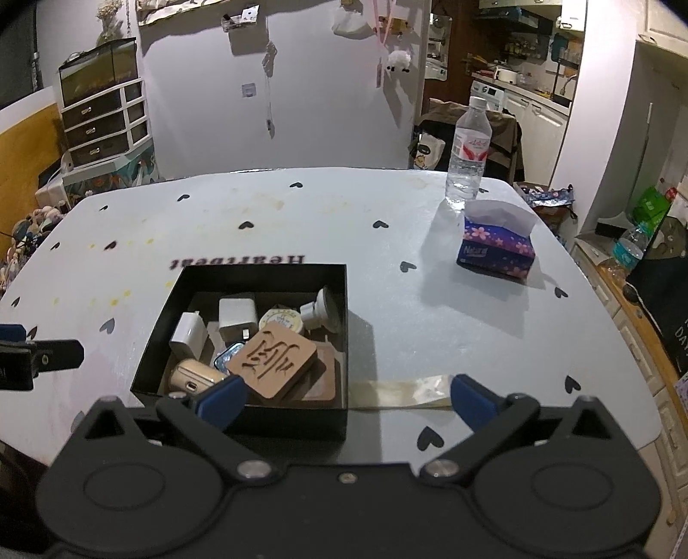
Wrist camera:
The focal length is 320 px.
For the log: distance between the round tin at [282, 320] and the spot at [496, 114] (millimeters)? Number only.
1230
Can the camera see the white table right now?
yes
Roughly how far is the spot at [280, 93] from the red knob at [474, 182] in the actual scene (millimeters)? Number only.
not found
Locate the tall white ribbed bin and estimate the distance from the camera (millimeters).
not in frame
